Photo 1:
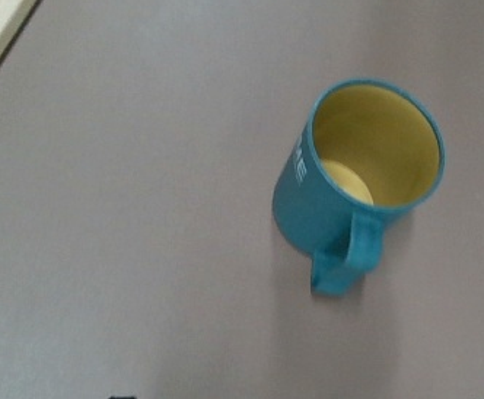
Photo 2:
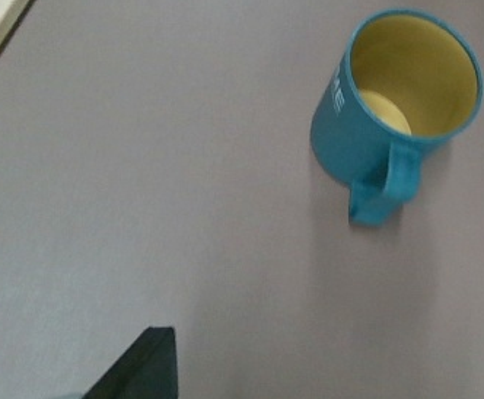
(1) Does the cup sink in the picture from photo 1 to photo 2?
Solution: No.
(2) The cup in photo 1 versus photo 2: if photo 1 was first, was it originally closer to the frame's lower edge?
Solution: Yes.
